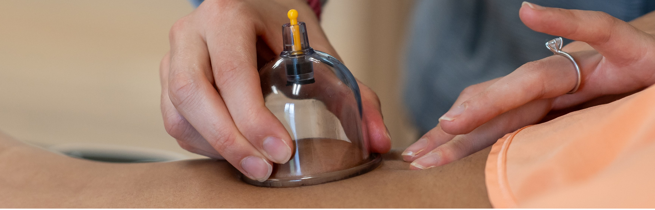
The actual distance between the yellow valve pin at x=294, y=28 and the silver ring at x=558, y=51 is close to 0.12 m.
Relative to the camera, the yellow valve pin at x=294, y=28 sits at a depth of 0.22 m.
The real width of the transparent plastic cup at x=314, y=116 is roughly 0.06 m.
